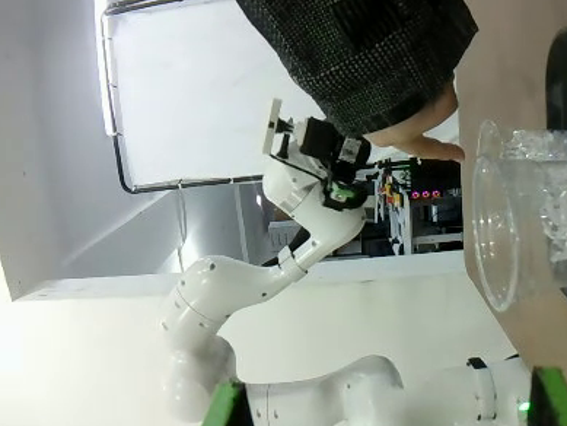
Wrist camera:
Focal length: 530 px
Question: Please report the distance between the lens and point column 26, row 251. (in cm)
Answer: It's 186.3 cm away.

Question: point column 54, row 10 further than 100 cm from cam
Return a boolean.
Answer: True

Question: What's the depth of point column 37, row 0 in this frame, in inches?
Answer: Approximately 78.1 in.

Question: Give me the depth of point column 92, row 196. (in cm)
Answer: 237.9 cm from the camera.

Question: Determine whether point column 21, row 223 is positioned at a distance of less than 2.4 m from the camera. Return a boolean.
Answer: True

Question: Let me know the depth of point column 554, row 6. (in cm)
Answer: It's 54.3 cm away.

